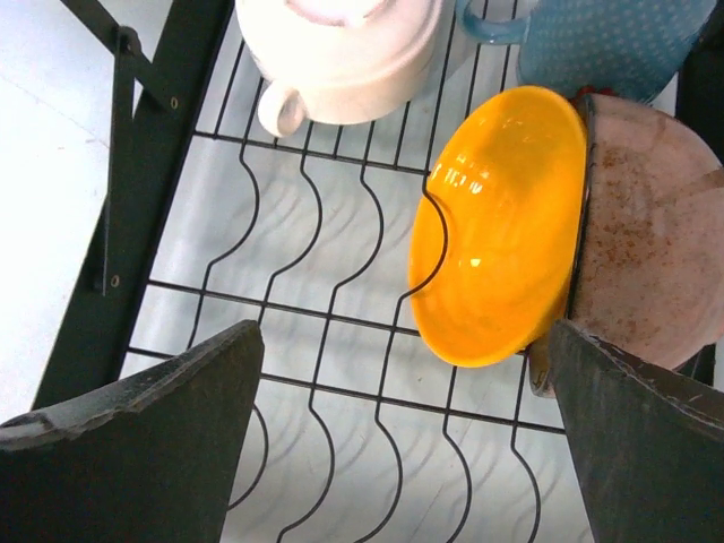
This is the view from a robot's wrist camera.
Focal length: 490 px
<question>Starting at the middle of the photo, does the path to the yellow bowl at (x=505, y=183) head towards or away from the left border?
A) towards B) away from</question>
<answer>B</answer>
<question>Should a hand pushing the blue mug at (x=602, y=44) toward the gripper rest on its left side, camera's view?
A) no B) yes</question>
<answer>A</answer>
